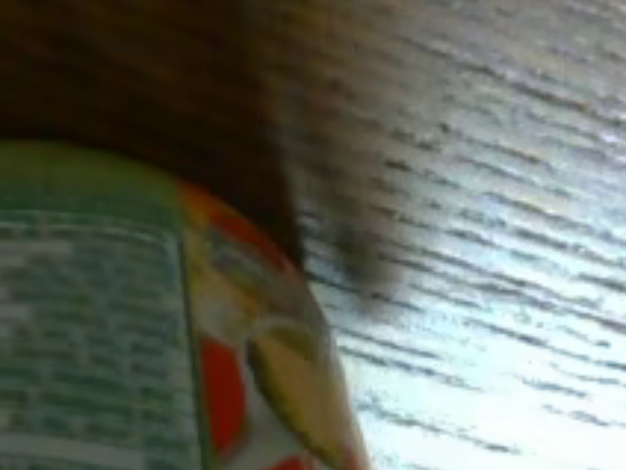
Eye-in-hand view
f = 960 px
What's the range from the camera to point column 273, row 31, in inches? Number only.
3
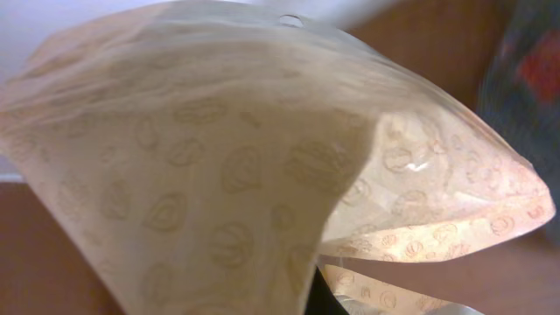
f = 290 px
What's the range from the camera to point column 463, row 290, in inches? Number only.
12
